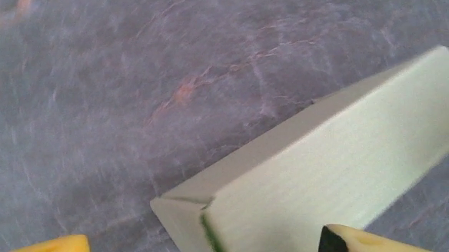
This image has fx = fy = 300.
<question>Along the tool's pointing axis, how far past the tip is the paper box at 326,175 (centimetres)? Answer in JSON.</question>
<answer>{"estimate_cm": 2.9}</answer>
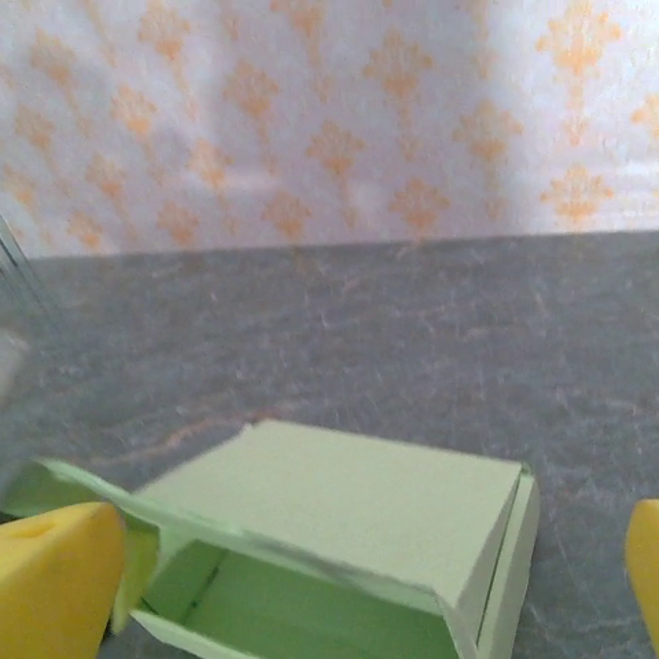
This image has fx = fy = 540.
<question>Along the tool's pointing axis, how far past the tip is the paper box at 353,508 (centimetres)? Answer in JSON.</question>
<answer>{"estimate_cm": 8.8}</answer>
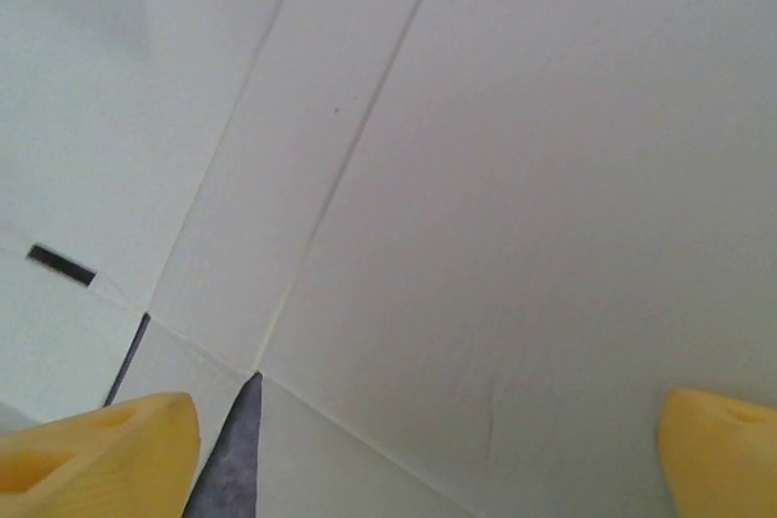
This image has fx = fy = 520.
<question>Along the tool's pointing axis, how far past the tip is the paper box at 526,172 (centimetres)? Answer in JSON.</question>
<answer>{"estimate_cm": 3.6}</answer>
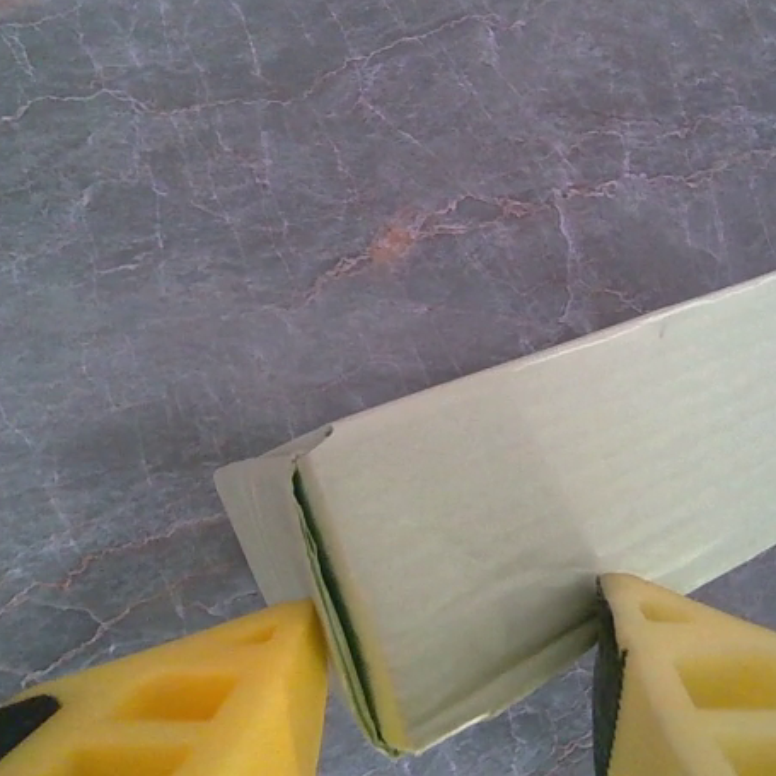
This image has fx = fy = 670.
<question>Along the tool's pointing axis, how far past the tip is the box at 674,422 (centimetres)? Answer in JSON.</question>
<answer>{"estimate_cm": 2.2}</answer>
